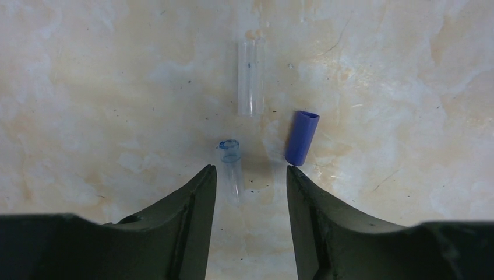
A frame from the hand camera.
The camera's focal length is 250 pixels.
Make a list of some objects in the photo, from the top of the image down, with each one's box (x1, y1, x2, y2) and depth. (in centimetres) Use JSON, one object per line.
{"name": "clear plastic tube", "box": [237, 38, 265, 117], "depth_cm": 13.4}
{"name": "blue plastic tube", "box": [285, 111, 320, 166], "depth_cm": 13.8}
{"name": "clear tube with blue end", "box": [217, 139, 244, 206], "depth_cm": 15.6}

